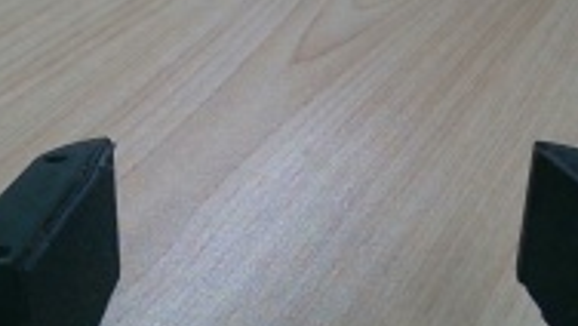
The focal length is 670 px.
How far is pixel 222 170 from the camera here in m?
0.156

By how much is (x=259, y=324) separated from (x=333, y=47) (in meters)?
0.086

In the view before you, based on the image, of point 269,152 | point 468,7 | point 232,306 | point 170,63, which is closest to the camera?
point 232,306

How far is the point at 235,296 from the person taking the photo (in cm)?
13.6

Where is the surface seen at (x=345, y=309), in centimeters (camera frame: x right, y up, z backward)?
(1.1, -2.9, -13.5)

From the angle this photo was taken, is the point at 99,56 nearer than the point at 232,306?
No

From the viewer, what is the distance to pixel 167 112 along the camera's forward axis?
0.551ft

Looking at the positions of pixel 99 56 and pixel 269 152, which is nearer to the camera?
pixel 269 152

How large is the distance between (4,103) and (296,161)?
7.8 centimetres

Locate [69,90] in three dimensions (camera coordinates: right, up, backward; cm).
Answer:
(-5.8, 1.9, -17.2)

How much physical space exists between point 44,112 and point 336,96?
7.5 cm

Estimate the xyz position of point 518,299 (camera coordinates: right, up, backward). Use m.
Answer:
(0.046, -0.028, -0.139)

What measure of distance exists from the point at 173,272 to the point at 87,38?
0.270 feet

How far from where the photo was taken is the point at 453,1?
0.663 feet

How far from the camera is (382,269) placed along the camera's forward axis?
141 mm

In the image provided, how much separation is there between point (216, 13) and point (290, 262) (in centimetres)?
8.7

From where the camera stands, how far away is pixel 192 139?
16.2 cm

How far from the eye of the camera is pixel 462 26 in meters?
0.195

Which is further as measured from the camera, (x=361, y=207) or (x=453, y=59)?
(x=453, y=59)

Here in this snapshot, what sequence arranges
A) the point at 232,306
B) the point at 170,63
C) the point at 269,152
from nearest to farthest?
the point at 232,306 < the point at 269,152 < the point at 170,63

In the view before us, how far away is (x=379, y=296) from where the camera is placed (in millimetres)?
137

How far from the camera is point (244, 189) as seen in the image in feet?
0.502

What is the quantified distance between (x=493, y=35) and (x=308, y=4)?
54 mm
